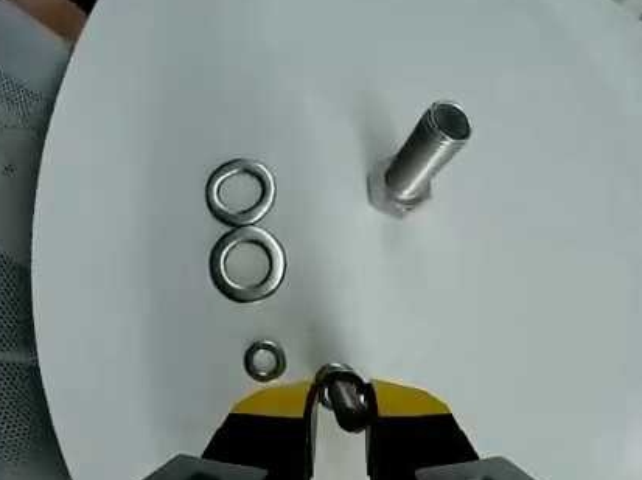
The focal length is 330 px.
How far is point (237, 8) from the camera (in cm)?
19.4
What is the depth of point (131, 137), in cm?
15.9
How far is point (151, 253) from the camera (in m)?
0.145
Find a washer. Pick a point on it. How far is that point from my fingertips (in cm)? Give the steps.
Where the fingertips would meet: pixel (358, 371), depth ≈ 12.8 cm
Washer: pixel (252, 168), depth ≈ 16.1 cm
Ahead = object depth - fingertip depth = 16.1 - 12.8 = 3.3 cm
Right of the fingertips ≈ -5.1 cm
Down from the fingertips ≈ -9.0 cm
Distance = √(ahead² + right² + down²) = √(3.3² + (-5.1)² + (-9.0)²) = 10.9 cm
